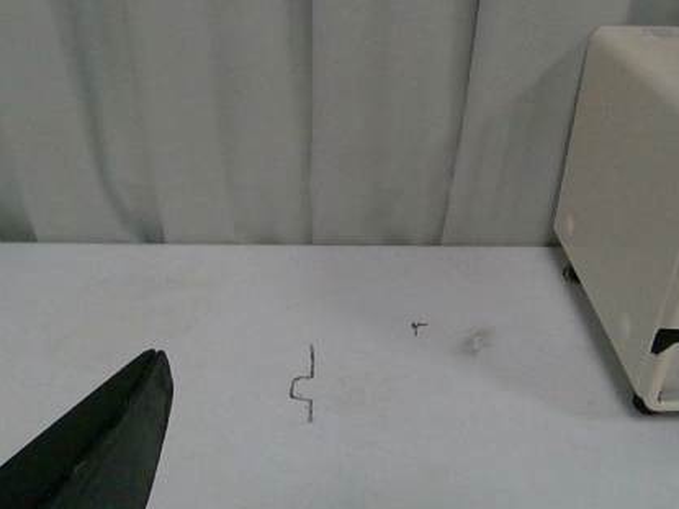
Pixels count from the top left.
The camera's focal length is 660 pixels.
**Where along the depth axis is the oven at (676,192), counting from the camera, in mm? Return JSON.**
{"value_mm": 345}

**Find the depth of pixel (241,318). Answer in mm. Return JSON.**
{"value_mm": 511}

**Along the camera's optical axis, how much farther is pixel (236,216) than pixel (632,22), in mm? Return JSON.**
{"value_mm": 93}

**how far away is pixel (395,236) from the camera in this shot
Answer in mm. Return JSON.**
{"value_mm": 580}

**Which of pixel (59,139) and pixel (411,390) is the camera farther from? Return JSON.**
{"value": "pixel (59,139)"}

